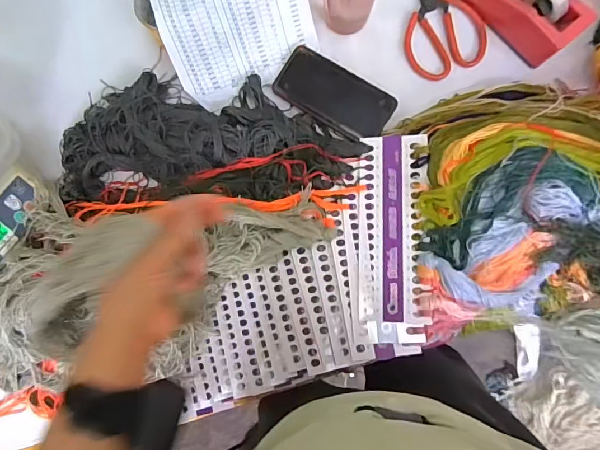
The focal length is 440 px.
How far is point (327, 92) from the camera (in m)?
0.615
